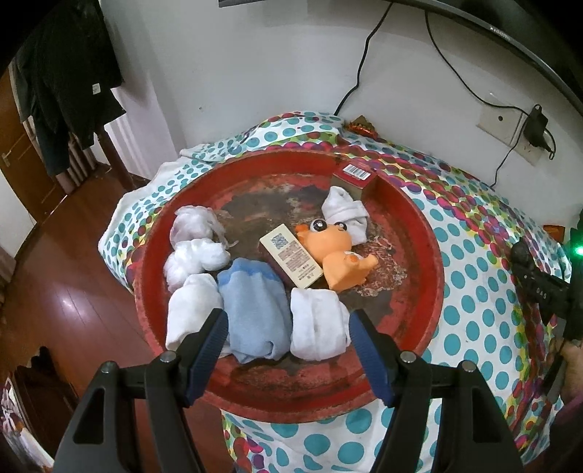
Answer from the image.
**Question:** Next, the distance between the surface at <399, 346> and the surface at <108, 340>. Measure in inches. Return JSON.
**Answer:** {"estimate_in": 43.8}

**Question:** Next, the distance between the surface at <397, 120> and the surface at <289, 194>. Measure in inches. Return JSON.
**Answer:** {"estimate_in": 11.6}

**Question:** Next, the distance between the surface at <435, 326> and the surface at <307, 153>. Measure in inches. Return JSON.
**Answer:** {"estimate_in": 10.6}

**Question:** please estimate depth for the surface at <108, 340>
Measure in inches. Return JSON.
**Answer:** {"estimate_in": 28.0}

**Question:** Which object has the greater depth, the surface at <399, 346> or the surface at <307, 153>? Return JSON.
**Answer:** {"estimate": "surface at <307, 153>"}

